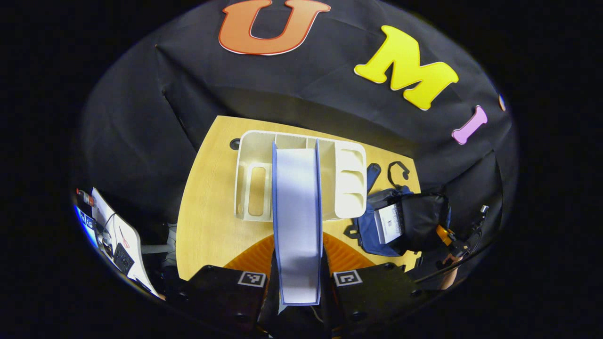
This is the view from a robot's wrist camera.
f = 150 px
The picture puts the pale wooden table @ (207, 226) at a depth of 0.357 metres.
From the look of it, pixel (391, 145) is 0.635 metres from the camera.
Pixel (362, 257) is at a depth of 0.085 metres.
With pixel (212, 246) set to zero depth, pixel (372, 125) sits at 0.196 metres.
